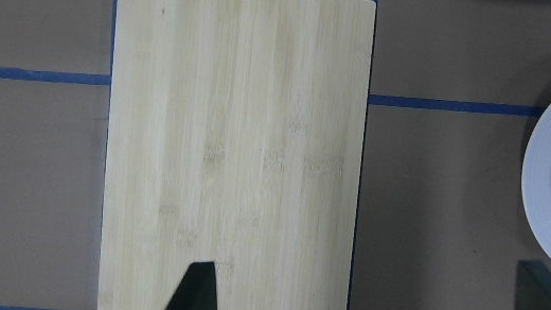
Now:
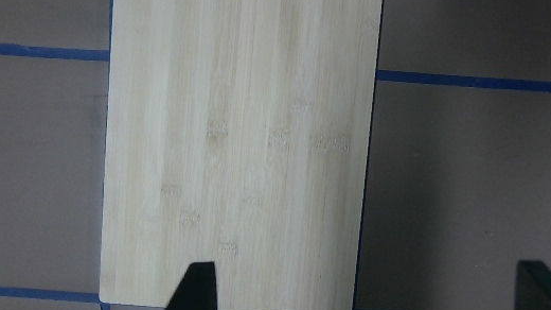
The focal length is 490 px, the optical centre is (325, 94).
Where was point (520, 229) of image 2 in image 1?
[508, 249]
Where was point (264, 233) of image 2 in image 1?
[259, 252]
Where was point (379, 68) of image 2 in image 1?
[371, 93]
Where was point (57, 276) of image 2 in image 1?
[56, 295]
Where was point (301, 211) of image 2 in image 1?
[295, 232]
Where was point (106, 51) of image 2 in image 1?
[107, 76]
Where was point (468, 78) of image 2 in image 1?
[457, 102]
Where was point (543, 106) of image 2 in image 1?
[528, 130]
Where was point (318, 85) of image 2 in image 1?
[312, 109]
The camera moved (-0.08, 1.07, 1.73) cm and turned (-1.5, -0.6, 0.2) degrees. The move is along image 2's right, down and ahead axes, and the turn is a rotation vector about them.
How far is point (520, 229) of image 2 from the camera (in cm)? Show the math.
Same point in image 1: (508, 249)
Lens distortion: small
Without the rotation = (508, 249) rotated by (1.5, 0.6, -0.2) degrees = (513, 235)
Parallax in x = 513 - 520 = -7 px, too small to triangulate
Depth by eye ≈ 48.0 cm
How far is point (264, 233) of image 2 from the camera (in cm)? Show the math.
Same point in image 1: (259, 252)
Lens distortion: small
Without the rotation = (259, 252) rotated by (1.5, 0.6, -0.2) degrees = (265, 238)
Parallax in y = 238 - 233 = 5 px, too small to triangulate
Depth by eye ≈ 47.1 cm
